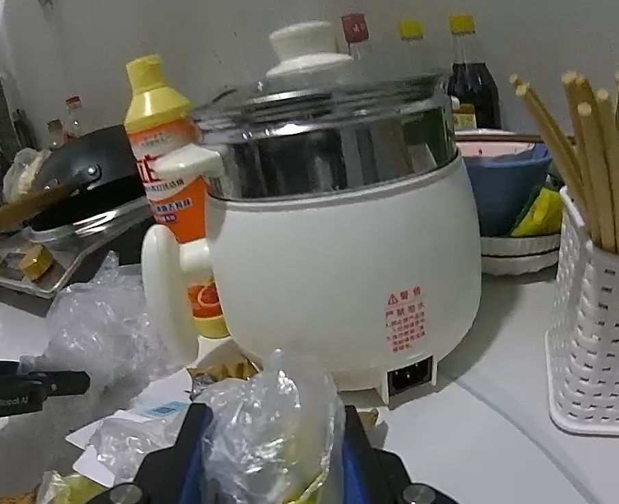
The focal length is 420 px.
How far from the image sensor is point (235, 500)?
0.099 metres

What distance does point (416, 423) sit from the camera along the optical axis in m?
0.233

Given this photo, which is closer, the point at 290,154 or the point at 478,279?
the point at 290,154

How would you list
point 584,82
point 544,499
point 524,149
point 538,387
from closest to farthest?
point 584,82
point 544,499
point 538,387
point 524,149

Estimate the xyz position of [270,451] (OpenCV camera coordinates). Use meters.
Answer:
(-0.010, 0.054, 0.106)

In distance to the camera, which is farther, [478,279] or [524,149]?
[524,149]

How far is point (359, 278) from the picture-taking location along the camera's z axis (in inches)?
8.20

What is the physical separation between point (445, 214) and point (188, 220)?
7.29 inches

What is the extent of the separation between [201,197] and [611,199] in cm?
26.3

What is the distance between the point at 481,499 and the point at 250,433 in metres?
0.146

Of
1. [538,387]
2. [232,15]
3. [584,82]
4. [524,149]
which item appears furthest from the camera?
[232,15]

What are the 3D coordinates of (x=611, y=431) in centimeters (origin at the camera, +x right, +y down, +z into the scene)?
(18.0, 9.5, 18.0)

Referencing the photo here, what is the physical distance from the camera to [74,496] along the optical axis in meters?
0.157

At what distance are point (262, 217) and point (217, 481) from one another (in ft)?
0.451

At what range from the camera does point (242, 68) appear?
64.9cm

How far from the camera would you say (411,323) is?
22.0 cm

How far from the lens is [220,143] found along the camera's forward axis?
0.701ft

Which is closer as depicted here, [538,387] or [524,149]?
[538,387]

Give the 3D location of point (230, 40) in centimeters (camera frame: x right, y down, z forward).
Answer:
(-12.2, -35.7, 63.1)

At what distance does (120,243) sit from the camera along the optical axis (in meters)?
0.450

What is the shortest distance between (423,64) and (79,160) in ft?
1.624

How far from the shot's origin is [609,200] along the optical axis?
0.126 metres

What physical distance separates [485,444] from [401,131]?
17.5cm
